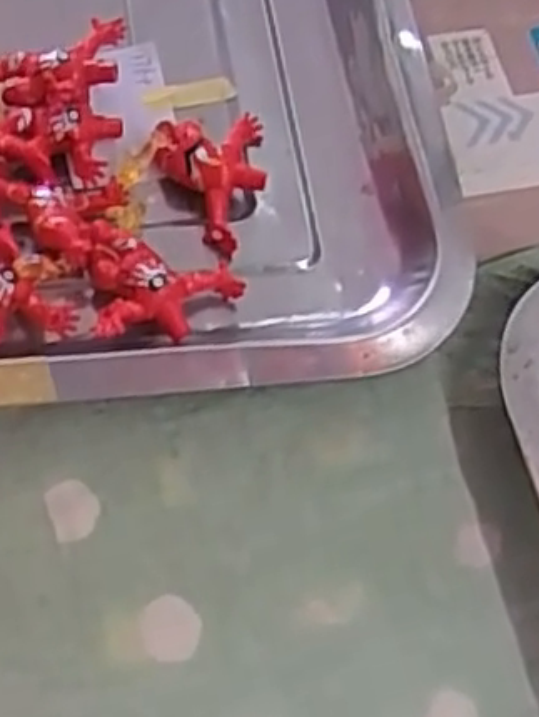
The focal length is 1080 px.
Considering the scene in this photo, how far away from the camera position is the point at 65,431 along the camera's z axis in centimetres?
31.8

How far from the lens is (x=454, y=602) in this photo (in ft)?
1.046

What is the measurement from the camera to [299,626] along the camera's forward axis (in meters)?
0.309

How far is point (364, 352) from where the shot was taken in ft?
1.043

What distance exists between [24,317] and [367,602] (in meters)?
0.129

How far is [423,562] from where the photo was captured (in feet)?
1.055

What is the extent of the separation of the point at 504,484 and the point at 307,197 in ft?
0.356

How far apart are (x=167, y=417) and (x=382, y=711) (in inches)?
3.92

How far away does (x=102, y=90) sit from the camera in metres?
0.357

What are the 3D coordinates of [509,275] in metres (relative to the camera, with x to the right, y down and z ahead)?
(0.074, -0.026, 0.350)

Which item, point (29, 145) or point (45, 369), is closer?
point (45, 369)

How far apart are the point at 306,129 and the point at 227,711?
189 millimetres

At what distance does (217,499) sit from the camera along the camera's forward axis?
1.041ft

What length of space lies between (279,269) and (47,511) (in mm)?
106

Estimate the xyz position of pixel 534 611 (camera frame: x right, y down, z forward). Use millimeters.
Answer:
(73, 70, 321)

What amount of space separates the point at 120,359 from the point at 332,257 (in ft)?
0.274

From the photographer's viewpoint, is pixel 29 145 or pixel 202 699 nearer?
pixel 202 699

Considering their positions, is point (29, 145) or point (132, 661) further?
point (29, 145)

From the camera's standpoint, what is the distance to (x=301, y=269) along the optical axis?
0.350 metres

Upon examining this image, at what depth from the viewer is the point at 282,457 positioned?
32.5cm

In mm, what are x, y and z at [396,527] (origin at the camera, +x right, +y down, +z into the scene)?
(36, 48, 324)
